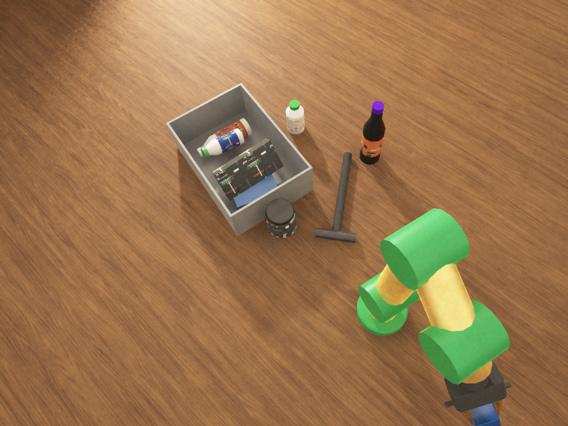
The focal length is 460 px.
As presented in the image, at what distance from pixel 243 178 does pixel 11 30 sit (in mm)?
1209

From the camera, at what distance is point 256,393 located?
3.585 feet

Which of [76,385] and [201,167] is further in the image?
[201,167]

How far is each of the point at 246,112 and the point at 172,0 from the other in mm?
657

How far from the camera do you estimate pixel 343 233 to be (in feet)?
4.073

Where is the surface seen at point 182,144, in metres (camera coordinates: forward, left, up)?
(1.300, 0.291, 0.196)

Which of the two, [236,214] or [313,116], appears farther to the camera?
[313,116]

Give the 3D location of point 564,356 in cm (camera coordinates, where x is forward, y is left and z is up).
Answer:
(108.4, -66.9, -34.1)

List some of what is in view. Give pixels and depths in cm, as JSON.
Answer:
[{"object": "bottle", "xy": [295, 118], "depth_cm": 136.8}, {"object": "jar", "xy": [281, 218], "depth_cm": 119.9}, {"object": "box", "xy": [248, 169], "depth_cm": 128.7}]

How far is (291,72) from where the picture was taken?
1.558m

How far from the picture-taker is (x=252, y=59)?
1.600 meters

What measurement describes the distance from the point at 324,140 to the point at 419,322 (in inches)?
24.11

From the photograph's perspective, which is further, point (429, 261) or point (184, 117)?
point (184, 117)

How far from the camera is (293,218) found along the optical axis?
3.990 feet

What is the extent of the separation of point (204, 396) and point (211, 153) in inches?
25.99

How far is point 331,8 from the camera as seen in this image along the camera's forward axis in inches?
66.55

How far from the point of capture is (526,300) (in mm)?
1150

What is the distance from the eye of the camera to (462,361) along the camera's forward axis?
69.7 centimetres
